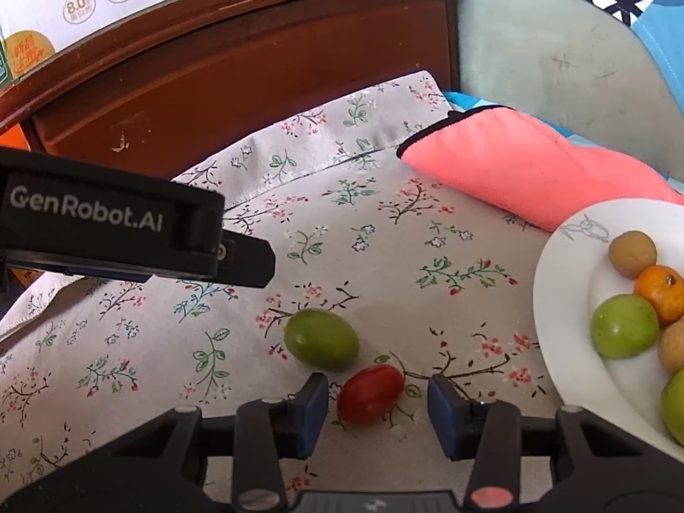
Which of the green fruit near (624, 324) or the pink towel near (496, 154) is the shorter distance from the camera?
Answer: The green fruit.
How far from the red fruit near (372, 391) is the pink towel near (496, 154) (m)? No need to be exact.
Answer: 0.20 metres.
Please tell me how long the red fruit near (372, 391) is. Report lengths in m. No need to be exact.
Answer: 0.03 metres.
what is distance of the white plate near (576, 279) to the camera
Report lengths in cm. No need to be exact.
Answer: 19 centimetres.
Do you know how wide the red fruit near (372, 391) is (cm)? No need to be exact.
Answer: 2 centimetres.
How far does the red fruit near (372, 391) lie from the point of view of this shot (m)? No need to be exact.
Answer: 0.16 metres.
